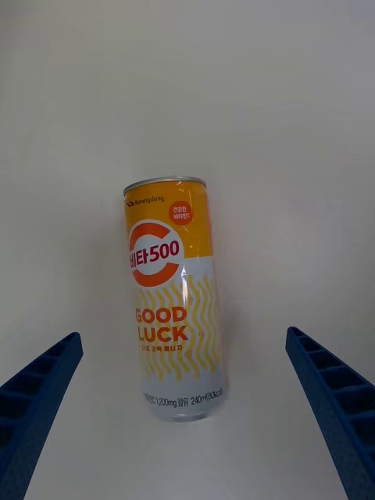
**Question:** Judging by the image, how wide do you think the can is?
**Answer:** That'd be about 4.6 cm.

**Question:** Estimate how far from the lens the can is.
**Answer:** 16.6 cm or so.

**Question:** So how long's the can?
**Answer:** Maybe 13.2 cm.

